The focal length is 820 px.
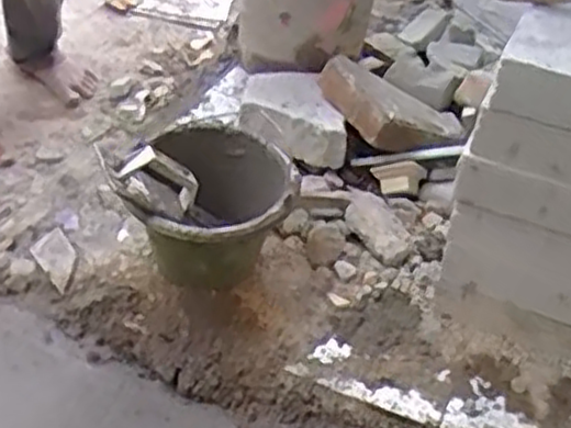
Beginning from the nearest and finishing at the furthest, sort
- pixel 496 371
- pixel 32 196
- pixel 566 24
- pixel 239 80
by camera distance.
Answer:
pixel 566 24 → pixel 496 371 → pixel 32 196 → pixel 239 80

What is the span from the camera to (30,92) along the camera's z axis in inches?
69.49

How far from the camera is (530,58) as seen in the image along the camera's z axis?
0.979 m

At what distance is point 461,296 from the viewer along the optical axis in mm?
1213

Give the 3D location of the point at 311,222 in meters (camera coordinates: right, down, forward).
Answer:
(0.043, 0.013, 1.367)

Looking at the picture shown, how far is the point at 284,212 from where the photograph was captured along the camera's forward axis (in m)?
1.153

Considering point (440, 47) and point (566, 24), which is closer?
point (566, 24)

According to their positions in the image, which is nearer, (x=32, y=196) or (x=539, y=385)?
(x=539, y=385)

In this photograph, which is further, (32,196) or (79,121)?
(79,121)

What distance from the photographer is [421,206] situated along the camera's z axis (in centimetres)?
141.3

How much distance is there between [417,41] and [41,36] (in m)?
0.822

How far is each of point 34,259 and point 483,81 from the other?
2.911 ft

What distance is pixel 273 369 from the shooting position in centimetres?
115.6

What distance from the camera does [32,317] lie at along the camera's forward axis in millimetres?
1254

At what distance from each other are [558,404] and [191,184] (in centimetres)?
60.5

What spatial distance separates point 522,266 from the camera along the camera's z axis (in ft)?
3.758

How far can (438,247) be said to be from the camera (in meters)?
1.327

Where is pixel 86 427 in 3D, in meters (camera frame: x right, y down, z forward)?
(-0.256, 0.276, 1.113)

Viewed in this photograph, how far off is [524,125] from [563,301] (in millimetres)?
295

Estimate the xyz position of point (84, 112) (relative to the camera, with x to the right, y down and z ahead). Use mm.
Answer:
(-423, -215, 1763)

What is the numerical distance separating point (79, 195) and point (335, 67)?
1.632ft

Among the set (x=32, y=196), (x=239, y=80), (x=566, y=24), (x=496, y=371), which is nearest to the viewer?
(x=566, y=24)

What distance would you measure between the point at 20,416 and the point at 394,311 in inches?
21.03
